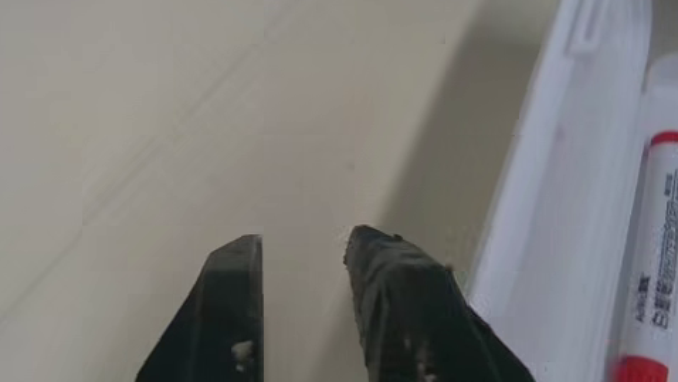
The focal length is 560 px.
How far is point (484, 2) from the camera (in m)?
0.265
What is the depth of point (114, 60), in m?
0.261
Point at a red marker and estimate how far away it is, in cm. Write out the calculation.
Location: (643, 365)
Edges: (629, 296), (676, 303)
Span in pixels = √((676 − 629)² + (303 − 296)²) = 48 px
True span ≈ 1.4 cm
Depth = focal length × true span ÷ span in pixels = 560 × 1.4 ÷ 48 = 16.3 cm
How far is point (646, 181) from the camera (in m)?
0.205
